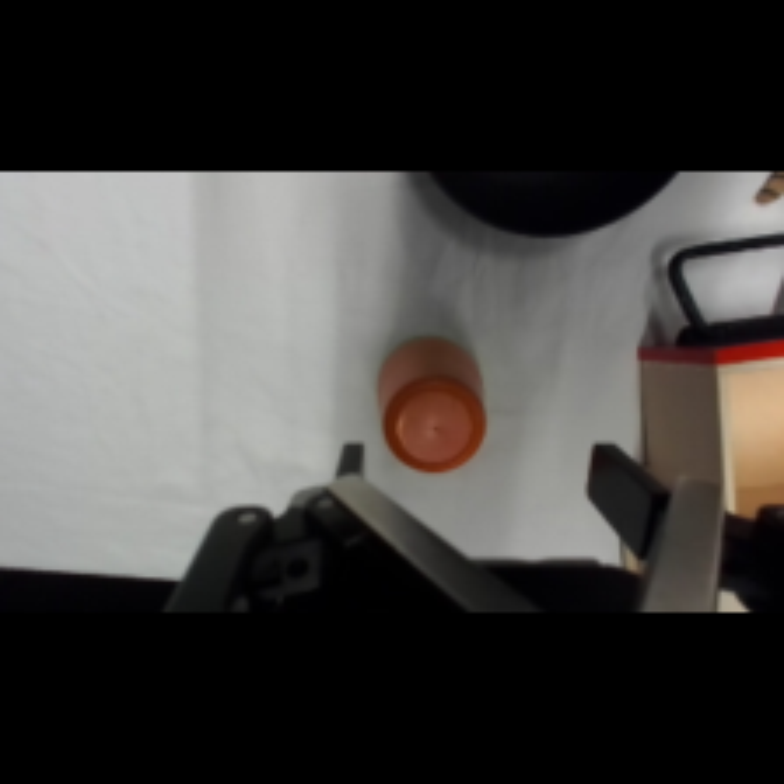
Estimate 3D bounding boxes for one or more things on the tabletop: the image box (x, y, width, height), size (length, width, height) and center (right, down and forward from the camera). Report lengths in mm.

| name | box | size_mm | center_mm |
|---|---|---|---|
| orange cup | [378, 340, 108, 132] | [73, 69, 86] | [25, 2, 295] |

